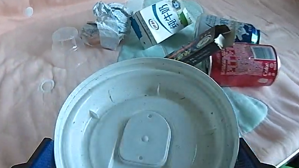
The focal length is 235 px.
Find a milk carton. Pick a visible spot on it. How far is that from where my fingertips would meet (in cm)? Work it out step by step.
Where the fingertips would meet: at (143, 137), depth ≈ 13.1 cm
Milk carton: at (161, 23), depth ≈ 39.1 cm
Ahead = object depth − fingertip depth = 39.1 − 13.1 = 26.0 cm
Right of the fingertips ≈ 3.0 cm
Down from the fingertips ≈ -12.5 cm
Distance = √(ahead² + right² + down²) = √(26.0² + 3.0² + (-12.5)²) = 29.0 cm
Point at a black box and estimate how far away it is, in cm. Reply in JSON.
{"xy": [199, 48], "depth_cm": 29.7}
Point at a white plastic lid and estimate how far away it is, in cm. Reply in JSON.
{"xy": [145, 135], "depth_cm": 11.7}
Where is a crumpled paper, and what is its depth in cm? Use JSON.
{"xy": [110, 20], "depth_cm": 36.1}
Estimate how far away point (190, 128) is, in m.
0.117
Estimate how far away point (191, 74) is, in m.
0.124
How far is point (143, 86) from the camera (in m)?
0.132
